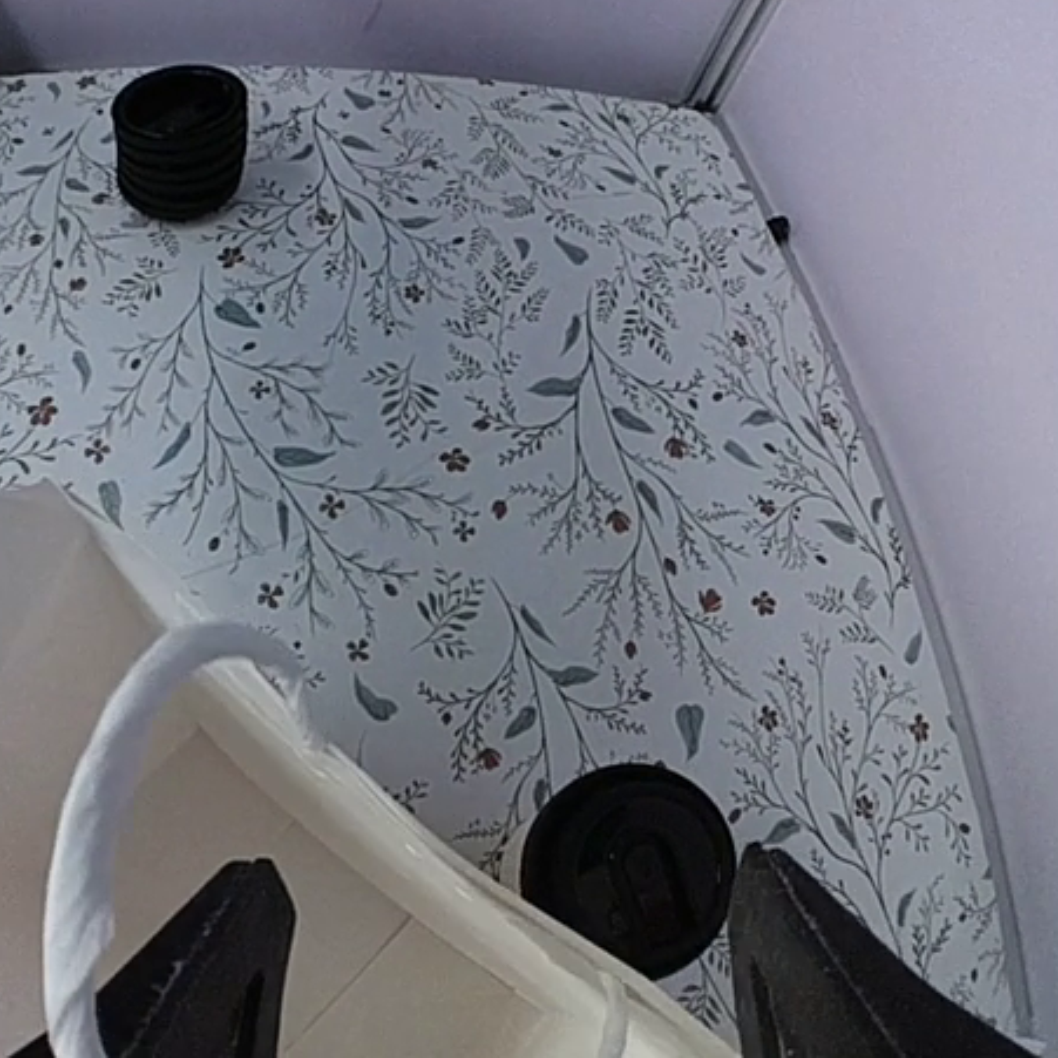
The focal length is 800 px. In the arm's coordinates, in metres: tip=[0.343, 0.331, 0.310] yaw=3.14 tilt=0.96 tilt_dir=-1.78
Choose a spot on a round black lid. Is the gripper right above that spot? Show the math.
Round black lid: at (627, 857)
Spot straight below the gripper: (337, 885)
Error right in the image ≈ 0.098 m
Error up in the image ≈ 0.010 m
Image right, in the arm's axes = (cos(yaw), sin(yaw)) = (cos(3.14), sin(3.14)) = (-1.000, 0.002)
Image up, in the arm's axes = (-sin(yaw), cos(yaw)) = (-0.002, -1.000)
Move = error right × image right + error up × image up = 0.098 × (-1.000, 0.002) + 0.010 × (-0.002, -1.000) = (-0.098, -0.010) m
Target = tip + move = (0.343, 0.331) + (-0.098, -0.010) = (0.245, 0.321) m
Distance to move = √((-0.098)² + (-0.010)²) = 0.099 m
Lined up (within 0.02 m)? 0.099 ≥ 0.02, so no
